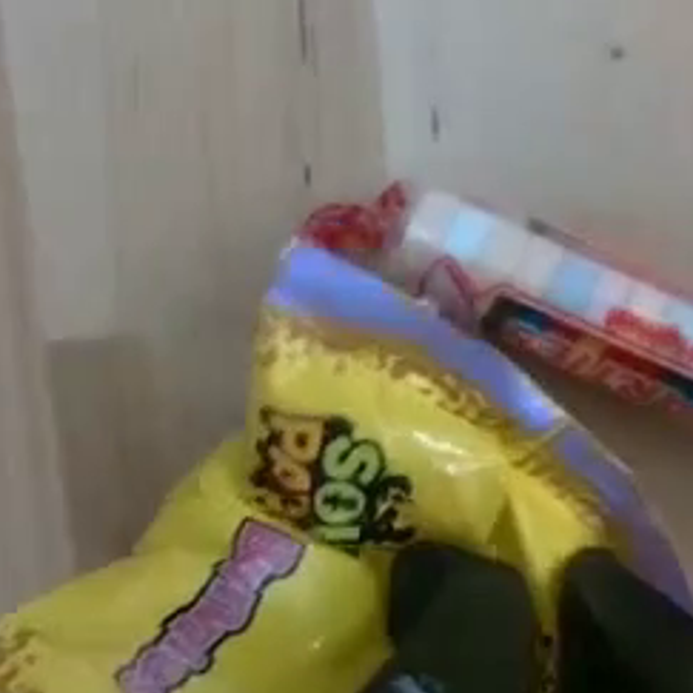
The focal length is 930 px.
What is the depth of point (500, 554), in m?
0.095
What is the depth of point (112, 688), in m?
0.095
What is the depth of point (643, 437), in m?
0.105
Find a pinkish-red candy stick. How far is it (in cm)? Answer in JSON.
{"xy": [657, 357], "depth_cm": 9.2}
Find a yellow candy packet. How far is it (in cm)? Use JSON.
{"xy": [232, 600], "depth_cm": 9.4}
